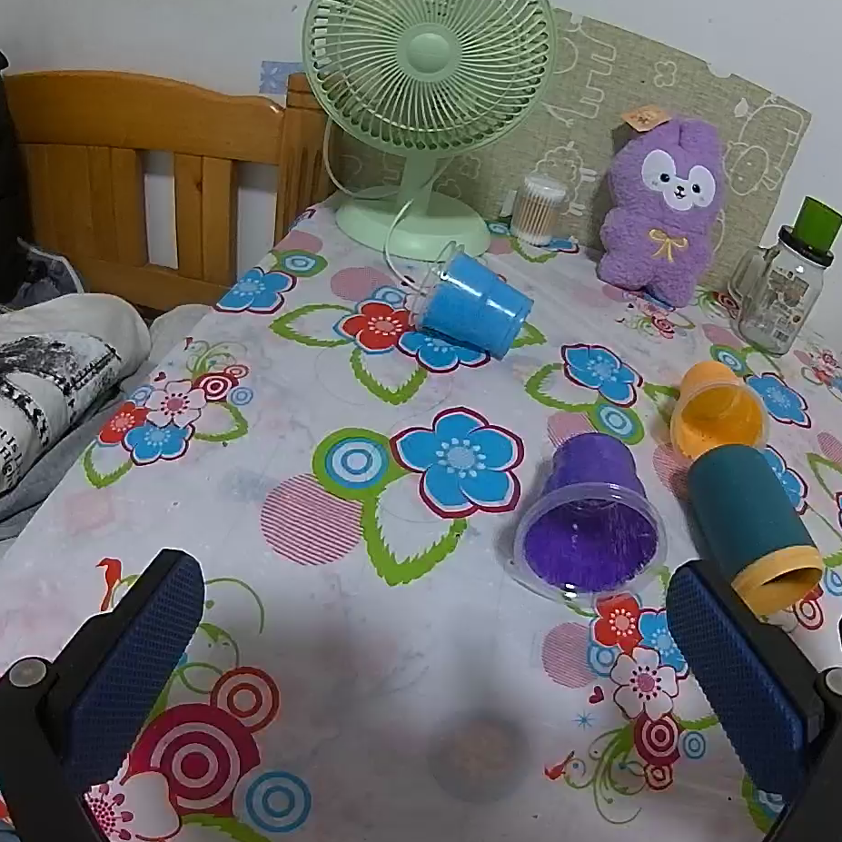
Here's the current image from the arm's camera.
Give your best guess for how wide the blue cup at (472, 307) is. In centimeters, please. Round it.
About 8 cm.
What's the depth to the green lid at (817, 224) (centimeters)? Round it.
About 49 cm.
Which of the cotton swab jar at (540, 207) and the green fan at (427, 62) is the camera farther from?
The cotton swab jar.
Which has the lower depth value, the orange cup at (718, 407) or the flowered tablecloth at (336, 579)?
The flowered tablecloth.
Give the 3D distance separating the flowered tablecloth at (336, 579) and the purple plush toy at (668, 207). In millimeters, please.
About 516 mm.
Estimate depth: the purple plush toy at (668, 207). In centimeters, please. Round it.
About 56 cm.
